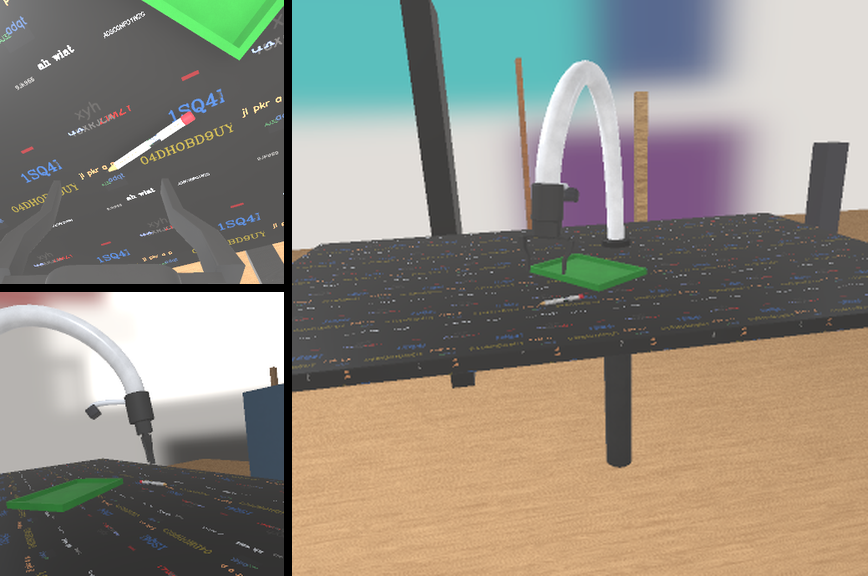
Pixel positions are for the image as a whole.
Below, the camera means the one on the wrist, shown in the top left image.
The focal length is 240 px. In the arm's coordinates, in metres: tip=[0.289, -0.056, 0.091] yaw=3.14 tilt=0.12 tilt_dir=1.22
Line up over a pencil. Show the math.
Pencil: at (153, 140)
Spot straight below the gripper: (112, 140)
Offset right in the picture ≈ 0.036 m
Offset up in the picture ≈ 0.004 m
Picture right, in the arm's axes = (cos(yaw), sin(yaw)) = (cos(3.14), sin(3.14)) = (-1.000, 0.002)
Picture up, in the arm's axes = (-sin(yaw), cos(yaw)) = (-0.002, -1.000)
Move = offset right × picture right + offset up × picture up = 0.036 × (-1.000, 0.002) + 0.004 × (-0.002, -1.000) = (-0.036, -0.004) m
Target = tip + move = (0.289, -0.056) + (-0.036, -0.004) = (0.253, -0.060) m
Length of the move = √((-0.036)² + (-0.004)²) = 0.036 m
Lined up before the move (within 0.02 m)? 0.036 ≥ 0.02, so no
